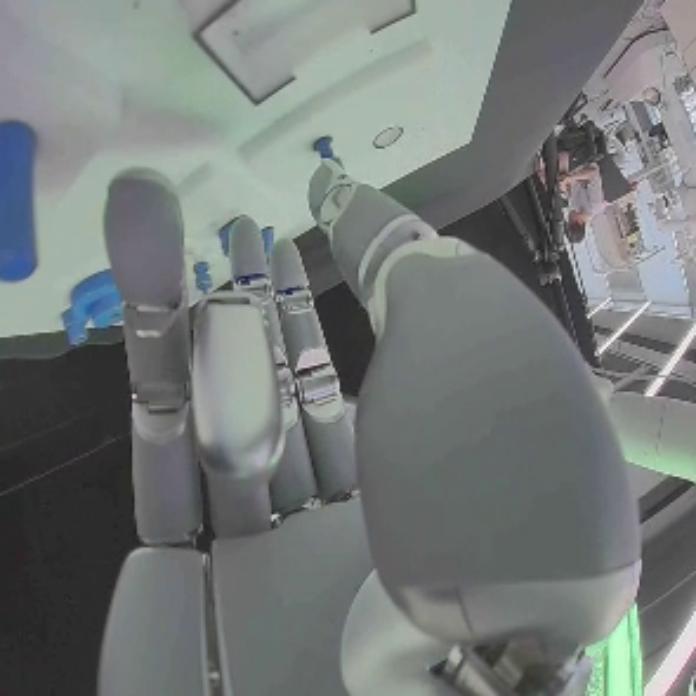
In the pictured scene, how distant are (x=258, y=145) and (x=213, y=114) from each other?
35mm

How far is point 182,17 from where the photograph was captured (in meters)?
0.07

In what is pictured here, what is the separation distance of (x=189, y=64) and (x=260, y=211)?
12.7cm

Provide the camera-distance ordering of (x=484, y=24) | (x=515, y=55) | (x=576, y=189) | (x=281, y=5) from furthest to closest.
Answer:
(x=576, y=189) > (x=515, y=55) > (x=484, y=24) > (x=281, y=5)

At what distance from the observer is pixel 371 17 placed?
3.32 inches

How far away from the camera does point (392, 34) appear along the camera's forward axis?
4.54 inches

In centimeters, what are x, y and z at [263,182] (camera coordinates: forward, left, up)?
(18.9, 5.5, 8.3)

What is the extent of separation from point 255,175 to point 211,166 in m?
0.03

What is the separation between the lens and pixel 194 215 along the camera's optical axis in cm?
18.4

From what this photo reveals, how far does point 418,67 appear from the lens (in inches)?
5.64

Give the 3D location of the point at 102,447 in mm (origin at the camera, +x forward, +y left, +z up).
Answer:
(647, 598, -203)

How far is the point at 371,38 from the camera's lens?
4.48 inches

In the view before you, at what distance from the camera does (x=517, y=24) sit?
13.0 centimetres

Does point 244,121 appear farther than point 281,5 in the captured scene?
Yes

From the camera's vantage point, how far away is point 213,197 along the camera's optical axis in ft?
0.58

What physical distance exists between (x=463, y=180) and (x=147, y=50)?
406mm

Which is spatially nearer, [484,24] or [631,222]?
[484,24]
